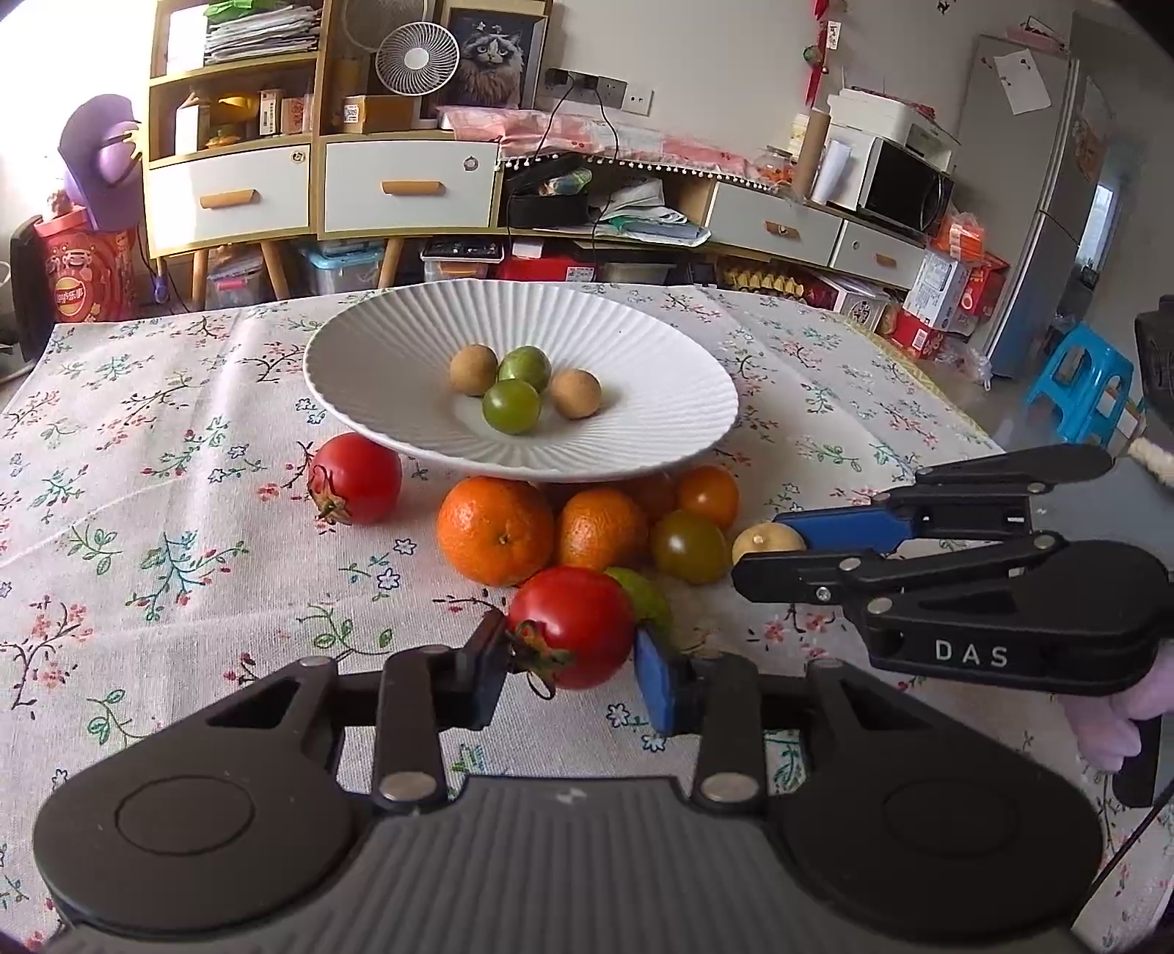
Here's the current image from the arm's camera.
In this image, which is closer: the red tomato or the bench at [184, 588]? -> red tomato
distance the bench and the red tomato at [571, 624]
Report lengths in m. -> 0.15
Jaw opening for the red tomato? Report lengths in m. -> 0.03
